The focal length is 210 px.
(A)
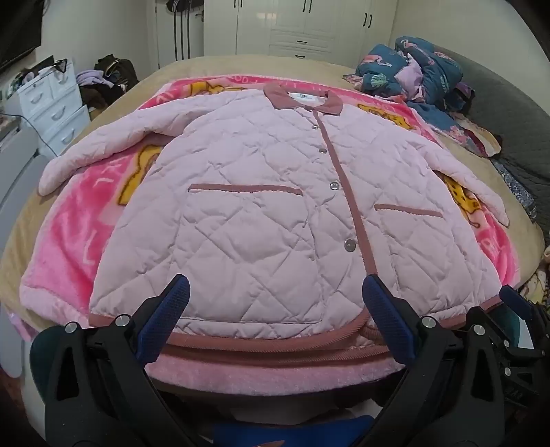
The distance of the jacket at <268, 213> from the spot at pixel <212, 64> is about 1282 mm.
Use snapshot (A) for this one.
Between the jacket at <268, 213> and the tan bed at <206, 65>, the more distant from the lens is the tan bed.
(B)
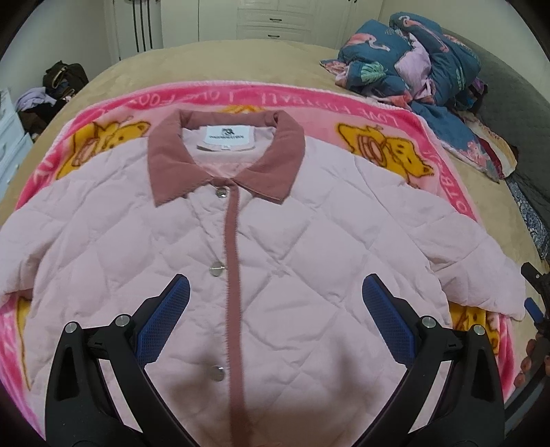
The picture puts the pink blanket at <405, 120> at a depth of 502 mm.
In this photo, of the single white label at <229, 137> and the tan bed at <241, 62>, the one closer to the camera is the single white label.
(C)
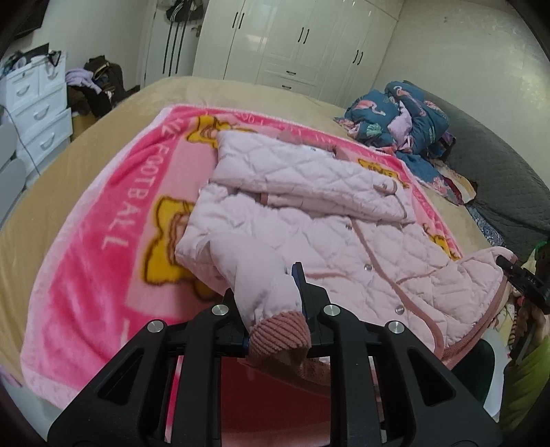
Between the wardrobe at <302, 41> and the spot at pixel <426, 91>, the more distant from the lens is the wardrobe at <302, 41>.
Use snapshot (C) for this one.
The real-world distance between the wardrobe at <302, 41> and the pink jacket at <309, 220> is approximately 2648 mm.
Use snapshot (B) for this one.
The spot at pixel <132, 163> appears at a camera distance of 246 mm.
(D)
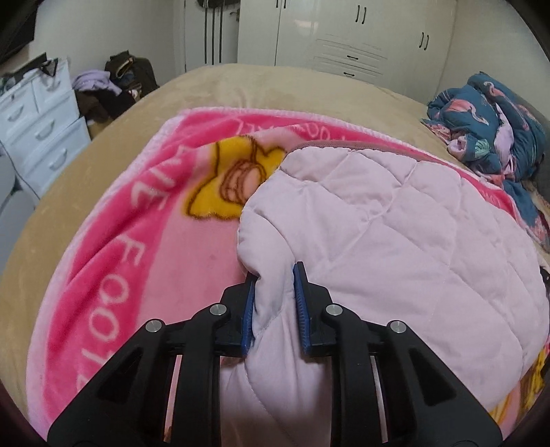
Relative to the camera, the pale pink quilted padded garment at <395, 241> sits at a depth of 135 mm.
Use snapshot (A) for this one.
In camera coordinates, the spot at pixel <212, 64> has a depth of 1012 mm.
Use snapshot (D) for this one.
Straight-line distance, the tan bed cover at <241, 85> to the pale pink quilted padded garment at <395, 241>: 755 mm.
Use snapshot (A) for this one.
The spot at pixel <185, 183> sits 262 mm from the camera.
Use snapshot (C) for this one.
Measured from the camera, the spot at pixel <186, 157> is 448 mm away.
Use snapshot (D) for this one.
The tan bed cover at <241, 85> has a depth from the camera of 659 mm.
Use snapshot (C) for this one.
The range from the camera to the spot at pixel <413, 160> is 965 mm.
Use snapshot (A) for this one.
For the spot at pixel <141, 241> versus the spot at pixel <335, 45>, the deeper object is the spot at pixel <335, 45>.
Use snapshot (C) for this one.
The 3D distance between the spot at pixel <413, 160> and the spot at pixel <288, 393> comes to 1209 mm.
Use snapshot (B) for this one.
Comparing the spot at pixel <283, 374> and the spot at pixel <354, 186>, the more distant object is the spot at pixel <354, 186>.
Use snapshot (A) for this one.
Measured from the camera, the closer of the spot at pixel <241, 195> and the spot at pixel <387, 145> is the spot at pixel <241, 195>.
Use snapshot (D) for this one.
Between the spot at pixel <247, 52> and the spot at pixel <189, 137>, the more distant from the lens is the spot at pixel <247, 52>.
